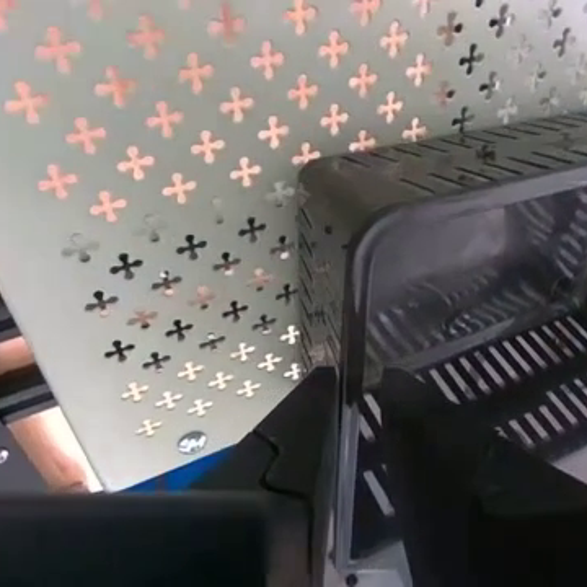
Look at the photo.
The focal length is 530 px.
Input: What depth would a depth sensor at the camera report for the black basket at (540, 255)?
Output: 19.6 cm
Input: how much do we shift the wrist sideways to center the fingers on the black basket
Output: right 7.3 cm
